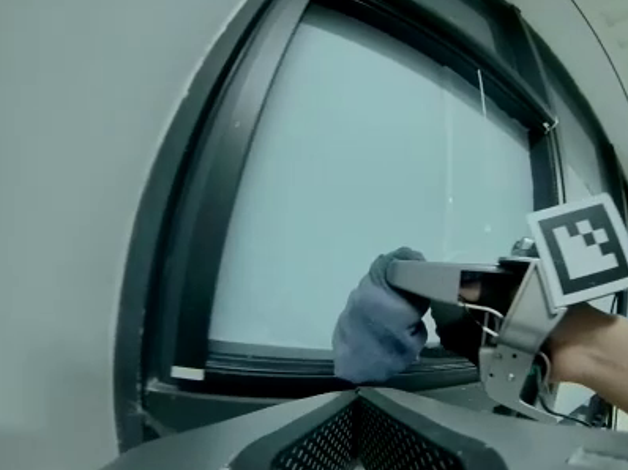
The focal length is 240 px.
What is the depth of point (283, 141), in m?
0.349
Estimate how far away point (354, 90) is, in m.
0.402
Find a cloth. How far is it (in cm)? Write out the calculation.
Location: (377, 320)
Endpoints: (340, 316), (423, 316)
Size in the image = 423 - 340 = 83 px
Actual size: about 7.8 cm
Depth = focal length * actual size / size in the image = 240 * 7.8 / 83 = 22.6 cm
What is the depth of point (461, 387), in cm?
36.3
